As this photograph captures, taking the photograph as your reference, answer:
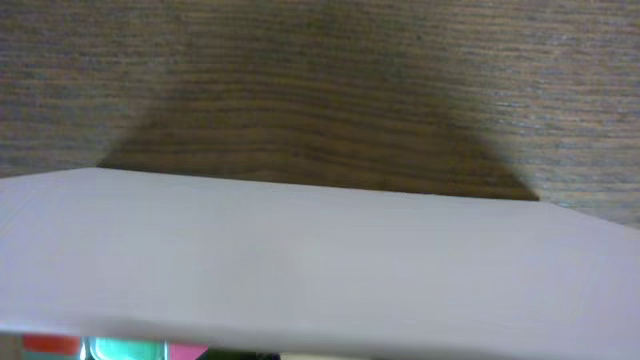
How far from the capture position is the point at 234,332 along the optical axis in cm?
5.9

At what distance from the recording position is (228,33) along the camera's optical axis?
12.6 centimetres

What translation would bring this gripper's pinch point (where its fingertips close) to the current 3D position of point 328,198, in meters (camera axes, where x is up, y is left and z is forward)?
(0.028, -0.004, 0.026)

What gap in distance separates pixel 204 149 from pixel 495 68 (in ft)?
0.39

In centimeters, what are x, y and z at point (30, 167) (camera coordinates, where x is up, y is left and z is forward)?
(0.5, 12.2, 13.6)

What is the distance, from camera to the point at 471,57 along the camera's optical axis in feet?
0.41

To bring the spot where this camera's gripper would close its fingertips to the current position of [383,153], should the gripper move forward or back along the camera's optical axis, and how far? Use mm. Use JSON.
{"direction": "forward", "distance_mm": 35}

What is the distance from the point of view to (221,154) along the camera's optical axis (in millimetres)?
132

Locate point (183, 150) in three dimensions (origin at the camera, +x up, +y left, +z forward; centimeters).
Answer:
(1.2, 5.5, 13.3)

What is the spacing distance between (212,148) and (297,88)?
42 millimetres

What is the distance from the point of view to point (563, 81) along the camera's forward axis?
12.5 cm

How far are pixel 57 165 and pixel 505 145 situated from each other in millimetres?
185

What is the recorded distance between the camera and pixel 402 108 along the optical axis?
0.418 feet

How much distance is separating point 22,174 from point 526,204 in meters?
0.21

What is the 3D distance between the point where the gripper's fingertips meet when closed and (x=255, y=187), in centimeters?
5.0

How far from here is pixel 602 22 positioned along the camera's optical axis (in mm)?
121

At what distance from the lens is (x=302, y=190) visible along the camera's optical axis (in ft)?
0.41

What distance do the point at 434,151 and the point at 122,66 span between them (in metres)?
0.13

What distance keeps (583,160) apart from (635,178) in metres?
0.02

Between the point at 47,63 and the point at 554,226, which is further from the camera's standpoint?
the point at 47,63

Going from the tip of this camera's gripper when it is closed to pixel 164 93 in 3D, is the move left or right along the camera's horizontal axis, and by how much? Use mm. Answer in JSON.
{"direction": "left", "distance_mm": 61}

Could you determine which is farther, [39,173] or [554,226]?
[39,173]

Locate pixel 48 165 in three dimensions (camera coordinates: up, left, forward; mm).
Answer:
(6, 114, 136)

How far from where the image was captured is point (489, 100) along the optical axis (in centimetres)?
12.6
